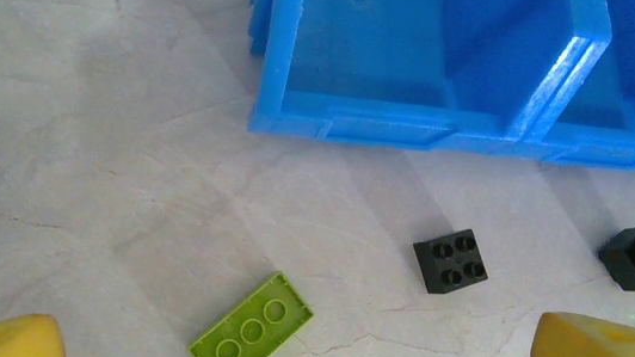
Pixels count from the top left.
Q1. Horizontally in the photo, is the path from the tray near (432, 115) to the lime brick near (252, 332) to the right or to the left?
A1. Left

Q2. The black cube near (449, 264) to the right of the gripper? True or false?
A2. True

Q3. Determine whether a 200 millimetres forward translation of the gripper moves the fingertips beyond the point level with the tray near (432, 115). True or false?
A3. True

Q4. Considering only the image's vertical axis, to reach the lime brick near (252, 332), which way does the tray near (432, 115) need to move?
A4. Down

